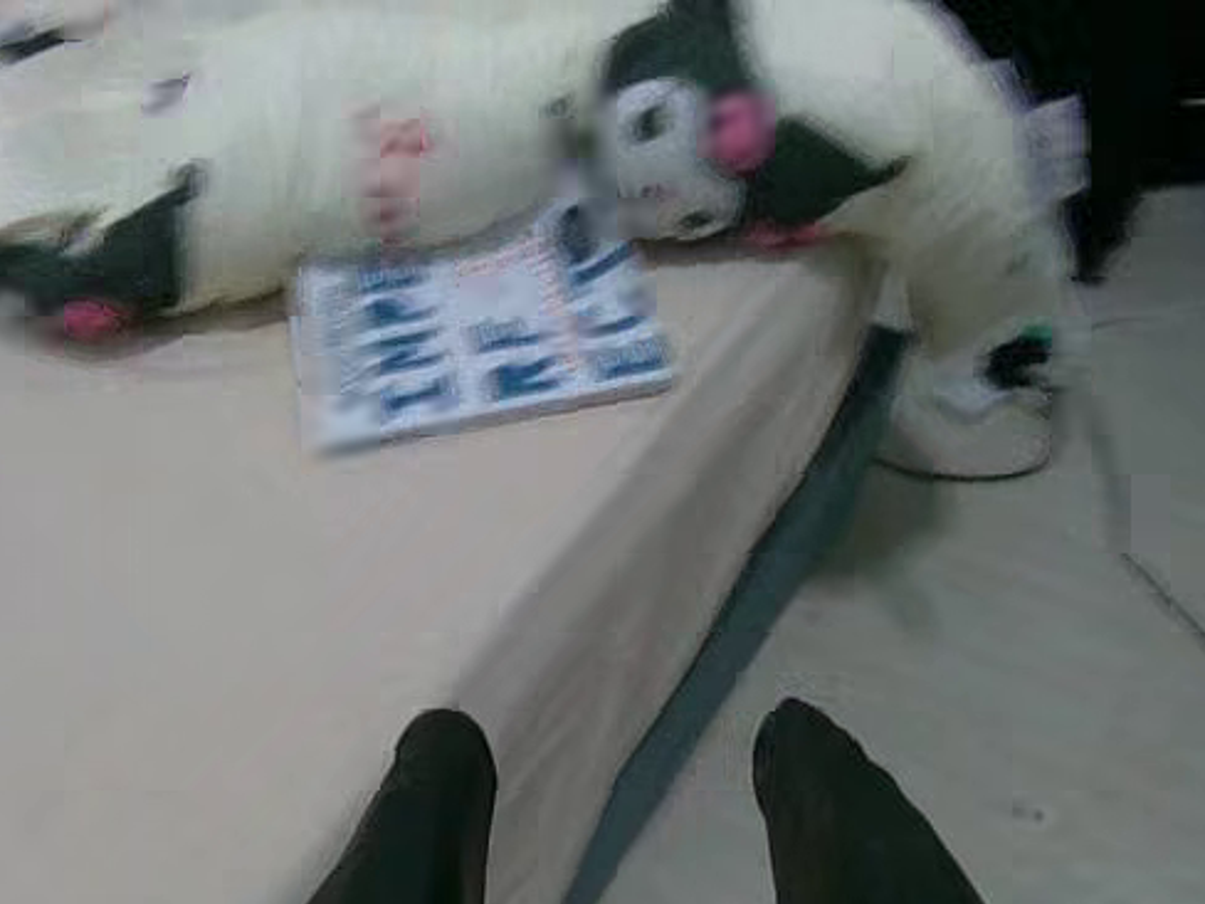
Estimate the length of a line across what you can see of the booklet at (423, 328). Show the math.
Actual size ≈ 20.1 cm
Opposite edges: (294, 353), (651, 286)
Size in pixels = √((651 - 294)² + (353 - 286)²) = 363 px
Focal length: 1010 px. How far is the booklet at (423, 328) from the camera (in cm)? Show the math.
Distance from the camera = focal length × actual size / size in pixels = 1010 × 20.1 / 363 = 55.9 cm
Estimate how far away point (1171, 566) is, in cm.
101.5
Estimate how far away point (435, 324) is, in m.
0.545
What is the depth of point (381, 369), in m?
0.525
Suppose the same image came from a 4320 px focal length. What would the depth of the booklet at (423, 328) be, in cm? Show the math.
Distance from the camera = focal length × actual size / size in pixels = 4320 × 20.1 / 363 = 239.2 cm
